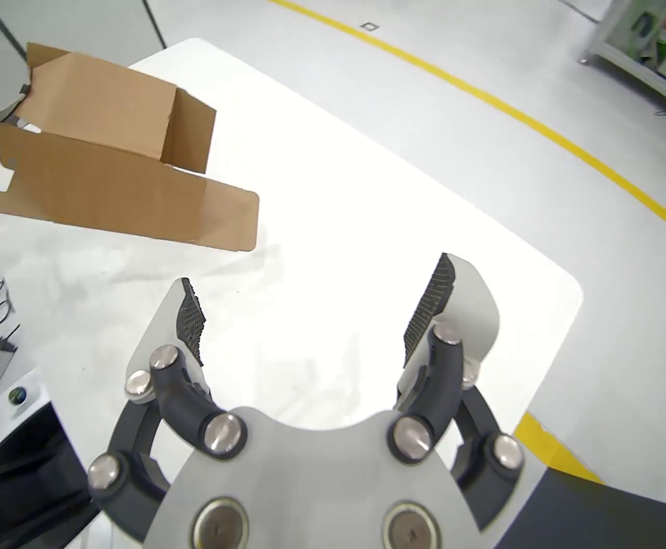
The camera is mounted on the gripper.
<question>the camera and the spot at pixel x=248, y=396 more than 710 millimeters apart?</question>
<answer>Nope.</answer>
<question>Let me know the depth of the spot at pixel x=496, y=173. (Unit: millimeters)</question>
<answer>It's 1270 millimeters away.</answer>
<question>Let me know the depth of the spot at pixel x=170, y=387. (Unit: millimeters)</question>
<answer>It's 68 millimeters away.</answer>
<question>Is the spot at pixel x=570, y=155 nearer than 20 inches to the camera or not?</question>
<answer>Nope.</answer>
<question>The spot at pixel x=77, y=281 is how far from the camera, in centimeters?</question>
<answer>I'd say 34.5 centimeters.</answer>
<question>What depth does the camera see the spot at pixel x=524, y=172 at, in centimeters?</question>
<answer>I'd estimate 126.8 centimeters.</answer>
